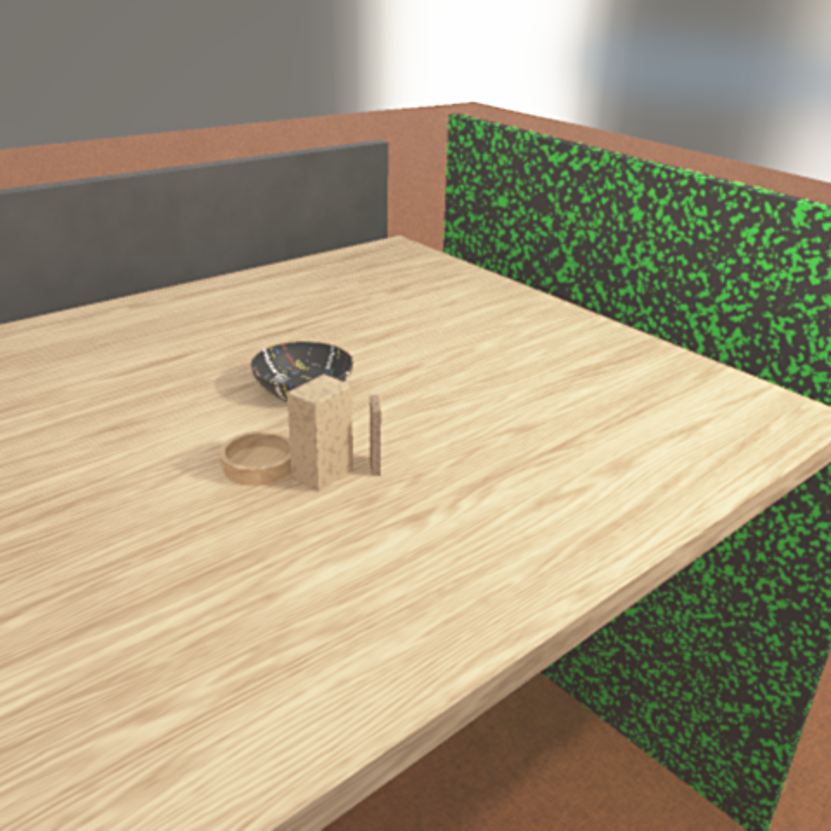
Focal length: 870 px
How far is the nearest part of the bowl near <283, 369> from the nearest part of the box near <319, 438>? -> approximately 8 centimeters
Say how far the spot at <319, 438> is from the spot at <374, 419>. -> approximately 5 centimeters
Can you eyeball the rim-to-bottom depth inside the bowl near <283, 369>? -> approximately 2 centimeters
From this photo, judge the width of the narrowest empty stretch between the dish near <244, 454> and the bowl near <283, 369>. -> approximately 6 centimeters
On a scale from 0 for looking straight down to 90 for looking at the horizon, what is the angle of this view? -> approximately 61 deg
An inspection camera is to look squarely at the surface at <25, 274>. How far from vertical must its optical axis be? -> approximately 90 deg
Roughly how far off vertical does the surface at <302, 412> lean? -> approximately 0 deg
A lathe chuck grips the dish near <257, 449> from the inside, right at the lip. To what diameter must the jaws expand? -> approximately 5 centimeters
